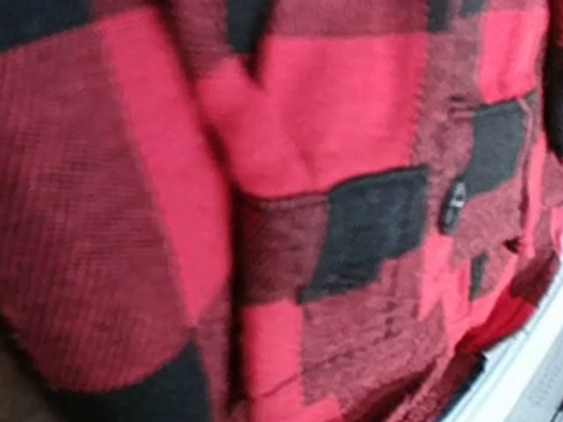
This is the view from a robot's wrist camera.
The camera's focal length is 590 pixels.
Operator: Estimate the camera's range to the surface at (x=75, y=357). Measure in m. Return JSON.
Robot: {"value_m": 0.068}
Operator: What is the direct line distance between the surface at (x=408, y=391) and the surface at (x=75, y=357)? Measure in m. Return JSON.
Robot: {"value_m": 0.091}
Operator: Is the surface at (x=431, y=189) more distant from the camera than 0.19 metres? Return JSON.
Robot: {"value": false}
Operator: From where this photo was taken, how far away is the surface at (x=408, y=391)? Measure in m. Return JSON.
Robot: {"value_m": 0.136}
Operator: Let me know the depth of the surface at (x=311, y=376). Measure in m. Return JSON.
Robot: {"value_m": 0.098}
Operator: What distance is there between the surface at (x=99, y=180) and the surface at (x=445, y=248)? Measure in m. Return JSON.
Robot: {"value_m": 0.086}
